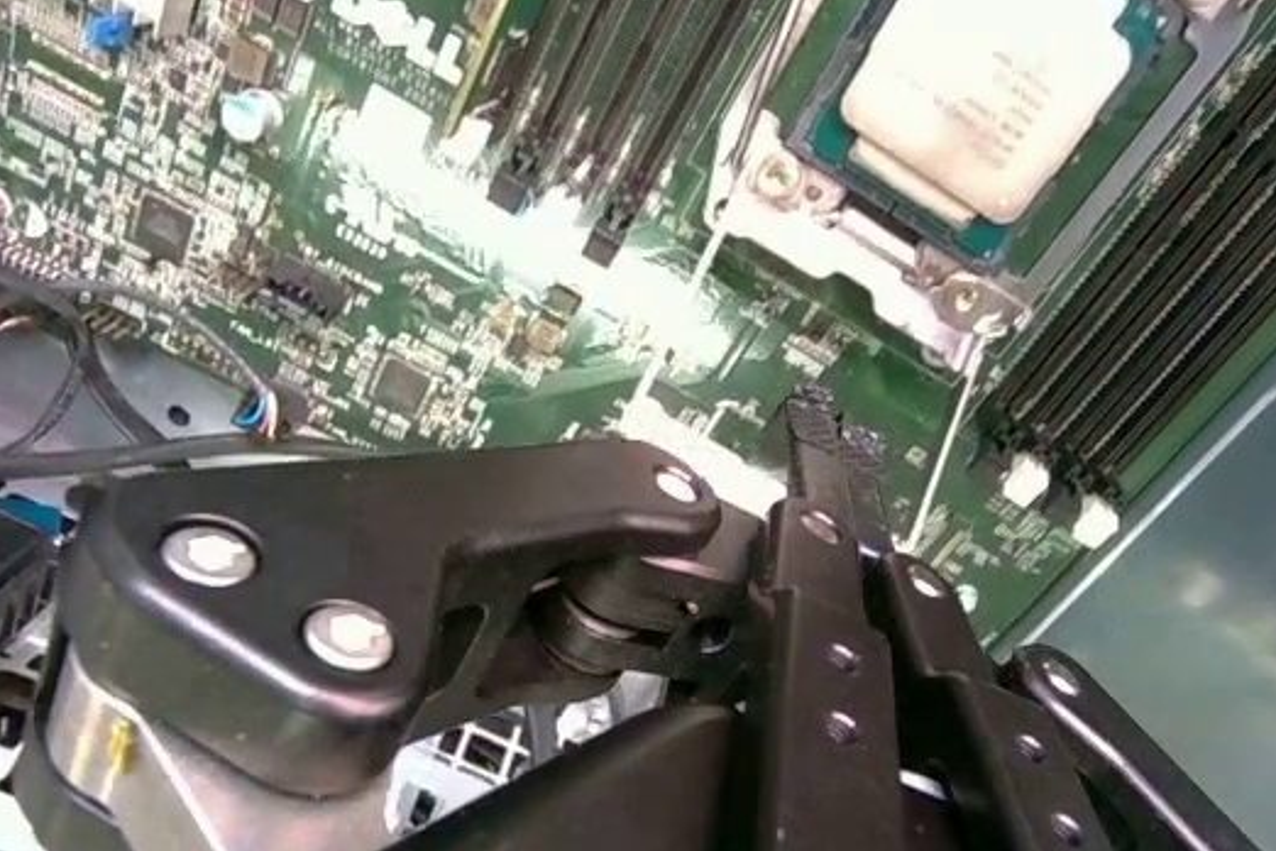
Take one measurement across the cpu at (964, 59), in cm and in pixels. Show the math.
Real size ~ 4.3 cm
Opposite edges: (889, 9), (1081, 136)
Size in pixels = sqrt((1081 - 889)**2 + (136 - 9)**2) = 230 px
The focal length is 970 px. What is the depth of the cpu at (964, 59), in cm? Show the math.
Depth = focal length * real size / size in pixels = 970 * 4.3 / 230 = 18.1 cm
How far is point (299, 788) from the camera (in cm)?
6.8
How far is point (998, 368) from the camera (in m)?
0.22
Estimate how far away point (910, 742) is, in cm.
10.4
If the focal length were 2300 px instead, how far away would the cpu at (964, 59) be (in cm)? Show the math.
Depth = focal length * real size / size in pixels = 2300 * 4.3 / 230 = 43.0 cm
